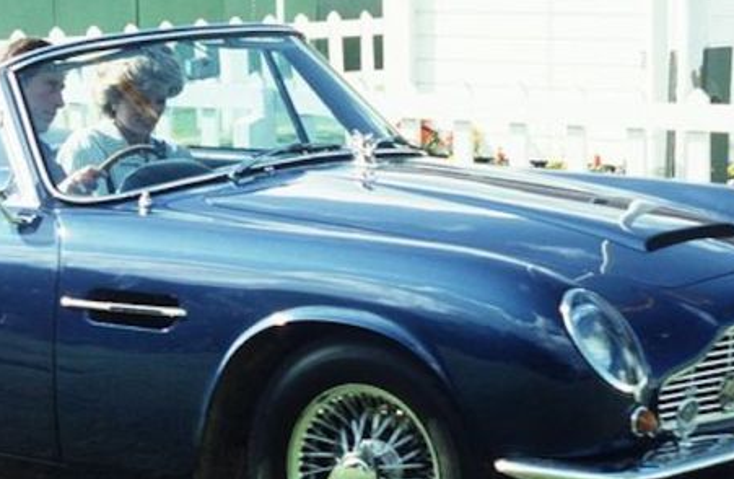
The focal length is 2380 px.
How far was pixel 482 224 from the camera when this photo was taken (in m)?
6.17

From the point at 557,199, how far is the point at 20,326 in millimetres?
1515

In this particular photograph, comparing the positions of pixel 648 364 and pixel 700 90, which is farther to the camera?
pixel 700 90

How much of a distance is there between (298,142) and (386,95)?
4.39m

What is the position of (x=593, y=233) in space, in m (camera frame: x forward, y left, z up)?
(6.16, -0.58, 0.01)

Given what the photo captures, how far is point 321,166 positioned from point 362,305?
1264 millimetres

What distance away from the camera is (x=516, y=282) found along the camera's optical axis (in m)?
5.74

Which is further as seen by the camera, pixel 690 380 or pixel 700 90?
pixel 700 90

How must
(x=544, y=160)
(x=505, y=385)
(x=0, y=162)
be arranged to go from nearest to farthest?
(x=505, y=385)
(x=0, y=162)
(x=544, y=160)

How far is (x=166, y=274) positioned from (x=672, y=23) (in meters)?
7.35

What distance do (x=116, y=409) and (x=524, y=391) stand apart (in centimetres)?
123

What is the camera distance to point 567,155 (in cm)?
1146

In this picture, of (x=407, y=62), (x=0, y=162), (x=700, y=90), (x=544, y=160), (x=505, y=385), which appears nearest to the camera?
(x=505, y=385)

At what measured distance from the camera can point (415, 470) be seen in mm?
5884

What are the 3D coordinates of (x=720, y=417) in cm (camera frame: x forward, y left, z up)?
(586, -86, -43)

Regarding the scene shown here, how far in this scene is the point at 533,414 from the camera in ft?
18.5

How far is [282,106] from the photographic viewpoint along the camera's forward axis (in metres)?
7.30

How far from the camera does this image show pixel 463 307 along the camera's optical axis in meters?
5.72

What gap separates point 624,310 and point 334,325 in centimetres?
72

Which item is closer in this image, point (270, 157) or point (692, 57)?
point (270, 157)

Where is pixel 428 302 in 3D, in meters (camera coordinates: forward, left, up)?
(5.77, -0.15, -0.15)

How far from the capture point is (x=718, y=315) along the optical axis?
5.84 m

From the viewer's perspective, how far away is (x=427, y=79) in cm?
1599
